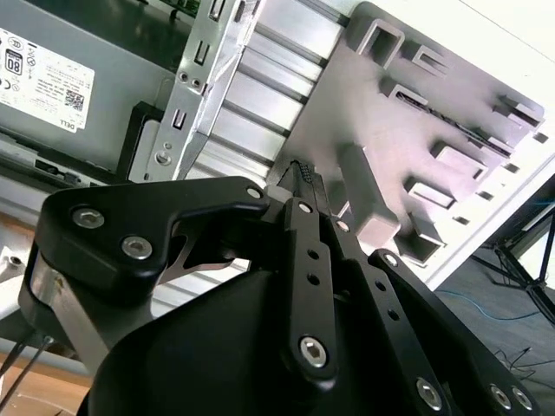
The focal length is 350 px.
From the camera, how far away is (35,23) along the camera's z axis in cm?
17.8

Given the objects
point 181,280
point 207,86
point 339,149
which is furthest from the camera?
point 181,280

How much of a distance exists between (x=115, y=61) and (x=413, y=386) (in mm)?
200

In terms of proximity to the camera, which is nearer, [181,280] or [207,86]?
[207,86]

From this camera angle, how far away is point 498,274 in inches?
60.90

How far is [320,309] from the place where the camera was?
76 mm

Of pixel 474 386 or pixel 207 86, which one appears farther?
pixel 207 86

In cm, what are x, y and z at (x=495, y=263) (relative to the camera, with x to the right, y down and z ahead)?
(91.1, 24.0, 141.4)

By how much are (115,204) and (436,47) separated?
329mm

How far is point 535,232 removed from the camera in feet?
4.133

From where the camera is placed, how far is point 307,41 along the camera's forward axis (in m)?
0.319

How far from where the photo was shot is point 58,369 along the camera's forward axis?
2.796 ft

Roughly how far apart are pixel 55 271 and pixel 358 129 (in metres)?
0.323

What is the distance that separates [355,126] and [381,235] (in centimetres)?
14.4

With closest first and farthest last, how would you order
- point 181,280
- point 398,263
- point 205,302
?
point 205,302
point 398,263
point 181,280

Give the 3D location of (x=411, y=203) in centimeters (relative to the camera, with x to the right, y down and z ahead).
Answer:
(15.6, -0.2, 39.7)

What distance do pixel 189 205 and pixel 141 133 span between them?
0.119 m

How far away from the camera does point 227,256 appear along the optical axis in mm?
117

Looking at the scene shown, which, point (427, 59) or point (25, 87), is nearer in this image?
point (25, 87)

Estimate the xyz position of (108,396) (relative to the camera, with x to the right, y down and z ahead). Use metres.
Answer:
(-0.025, 0.029, 0.051)

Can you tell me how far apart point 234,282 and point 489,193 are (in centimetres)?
40.6

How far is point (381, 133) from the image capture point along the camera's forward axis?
355 millimetres

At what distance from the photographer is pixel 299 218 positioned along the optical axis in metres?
0.113
